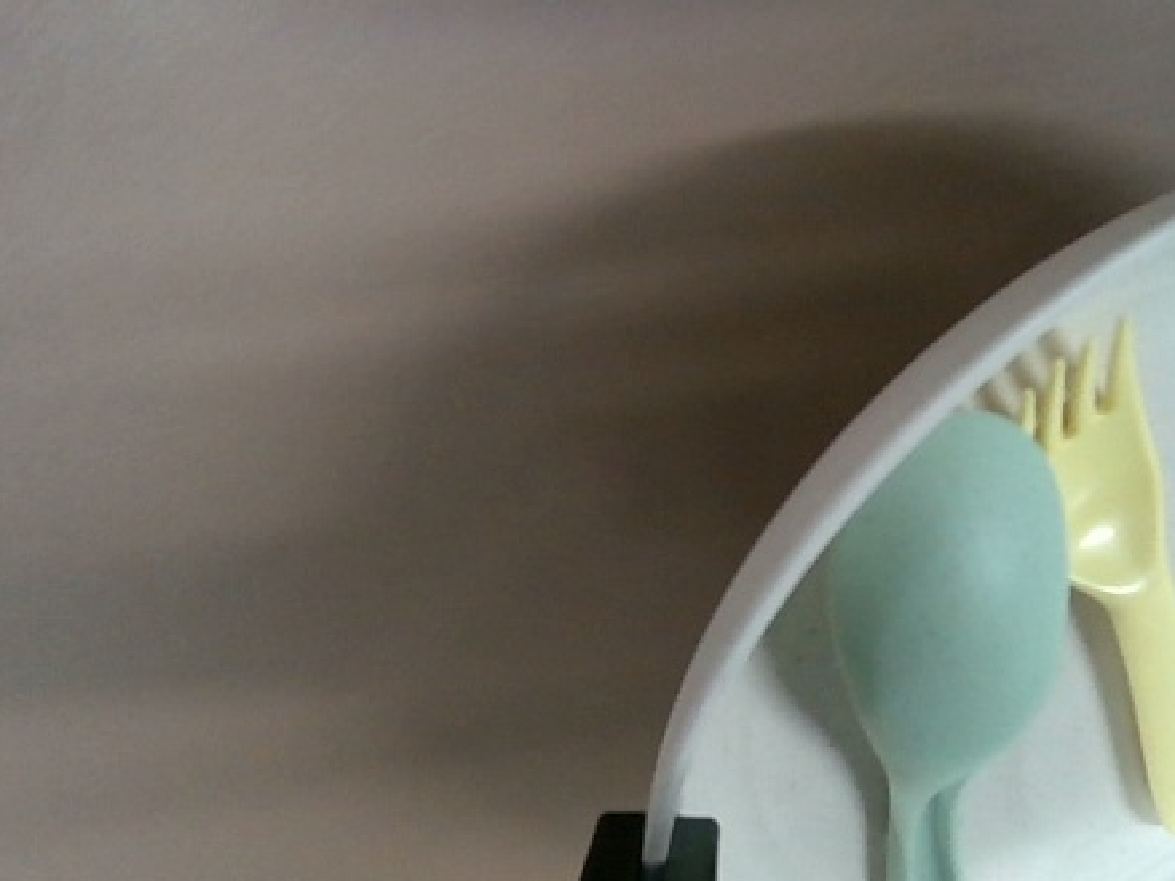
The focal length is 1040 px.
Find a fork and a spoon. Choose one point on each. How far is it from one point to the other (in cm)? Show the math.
Fork: at (1096, 432), depth ≈ 16.2 cm
Spoon: at (946, 571), depth ≈ 15.4 cm
Gap across the image ≈ 3.3 cm
Depth gap = 16.2 − 15.4 = 0.8 cm
Distance = √(gap across the image² + depth gap²) = √(3.3² + 0.8²) = 3.4 cm
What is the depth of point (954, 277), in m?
0.20
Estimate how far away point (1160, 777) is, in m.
0.20
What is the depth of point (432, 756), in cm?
24.3
